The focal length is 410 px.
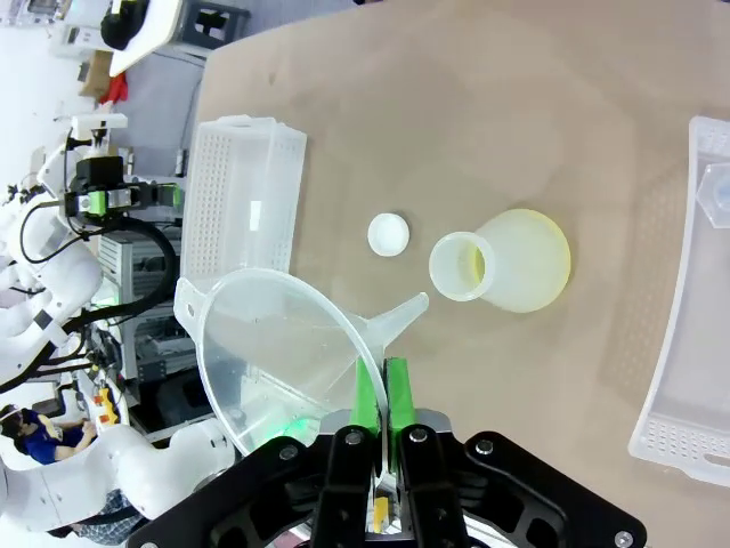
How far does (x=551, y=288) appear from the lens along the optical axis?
356 millimetres

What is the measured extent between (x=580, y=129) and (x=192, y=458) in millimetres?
790

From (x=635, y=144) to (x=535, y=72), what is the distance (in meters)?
0.132

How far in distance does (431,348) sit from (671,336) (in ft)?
0.908

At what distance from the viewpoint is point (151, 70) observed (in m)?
2.817

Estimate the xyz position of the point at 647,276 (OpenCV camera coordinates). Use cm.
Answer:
(26.8, -0.3, 33.2)

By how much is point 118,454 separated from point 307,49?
757 mm

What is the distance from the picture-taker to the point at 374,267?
52.4 cm

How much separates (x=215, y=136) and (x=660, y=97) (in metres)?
0.647

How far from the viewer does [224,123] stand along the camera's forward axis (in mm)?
584

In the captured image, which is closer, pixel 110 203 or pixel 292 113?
pixel 110 203

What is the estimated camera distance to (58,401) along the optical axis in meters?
3.048

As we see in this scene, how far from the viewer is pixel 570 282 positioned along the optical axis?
1.247ft

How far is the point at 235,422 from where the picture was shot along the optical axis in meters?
0.177

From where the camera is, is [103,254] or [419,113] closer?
[419,113]

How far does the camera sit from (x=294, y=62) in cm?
58.7

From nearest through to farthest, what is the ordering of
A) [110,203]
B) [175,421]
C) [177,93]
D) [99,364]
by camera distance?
[110,203], [99,364], [175,421], [177,93]

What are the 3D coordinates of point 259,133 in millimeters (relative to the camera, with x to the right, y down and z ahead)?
(-165, -224, 587)

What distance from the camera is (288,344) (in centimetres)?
17.9

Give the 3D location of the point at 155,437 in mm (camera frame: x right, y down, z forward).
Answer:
(-1056, 787, 1766)

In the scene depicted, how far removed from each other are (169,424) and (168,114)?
2.119 meters

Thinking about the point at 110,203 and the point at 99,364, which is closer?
the point at 110,203

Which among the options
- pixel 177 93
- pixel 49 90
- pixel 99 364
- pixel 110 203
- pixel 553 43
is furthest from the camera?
pixel 49 90
